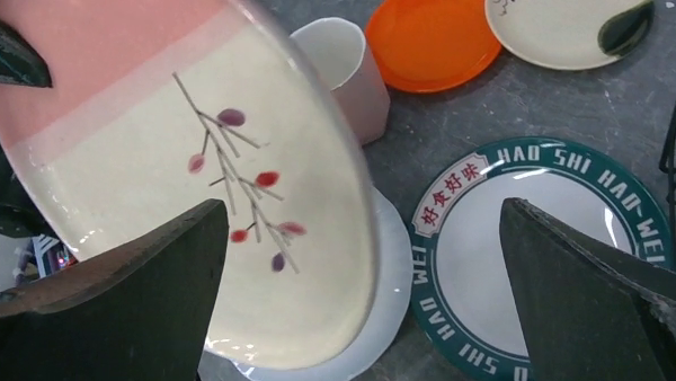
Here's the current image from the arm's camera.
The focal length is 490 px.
If this photo were flipped left-to-right, on which side would the teal-rimmed plate located at x=544, y=170 appear, left or right?
left
Does a leftward nudge carry the pink-cream plate located at x=186, y=116 away from the centre or toward the centre of the image?
away from the centre
